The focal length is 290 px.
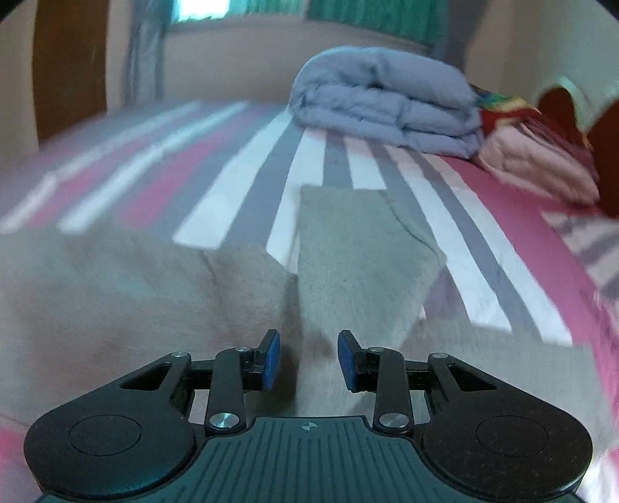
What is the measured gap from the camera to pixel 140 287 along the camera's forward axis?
209mm

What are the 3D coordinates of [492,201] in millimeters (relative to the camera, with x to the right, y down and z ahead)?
(393, -144, 530)

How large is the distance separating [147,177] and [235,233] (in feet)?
0.664

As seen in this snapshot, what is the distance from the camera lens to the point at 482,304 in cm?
27.0

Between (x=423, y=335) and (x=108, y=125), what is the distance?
0.861m

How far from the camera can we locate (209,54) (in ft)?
3.872

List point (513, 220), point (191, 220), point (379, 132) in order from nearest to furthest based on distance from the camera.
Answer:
point (191, 220) < point (513, 220) < point (379, 132)

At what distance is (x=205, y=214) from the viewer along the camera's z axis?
306 mm

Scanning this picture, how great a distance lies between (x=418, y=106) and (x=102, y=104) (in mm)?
1784

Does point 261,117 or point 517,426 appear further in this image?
point 261,117

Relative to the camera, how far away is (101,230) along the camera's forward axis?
249 millimetres

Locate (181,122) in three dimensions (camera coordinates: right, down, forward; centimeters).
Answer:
(-32.4, -36.3, 60.6)

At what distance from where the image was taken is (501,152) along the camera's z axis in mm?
615

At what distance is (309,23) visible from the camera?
1.126m

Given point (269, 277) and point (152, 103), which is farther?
point (152, 103)

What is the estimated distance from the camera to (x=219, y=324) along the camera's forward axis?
0.666 feet

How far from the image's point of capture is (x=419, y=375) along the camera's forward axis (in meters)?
0.086

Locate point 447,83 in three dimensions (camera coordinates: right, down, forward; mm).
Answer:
(347, -467, 569)

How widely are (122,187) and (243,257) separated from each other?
0.236 metres

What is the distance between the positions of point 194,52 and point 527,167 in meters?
1.624

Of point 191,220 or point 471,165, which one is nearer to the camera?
point 191,220

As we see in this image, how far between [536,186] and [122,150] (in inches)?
40.89

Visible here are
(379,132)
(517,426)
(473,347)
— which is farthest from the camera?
(379,132)
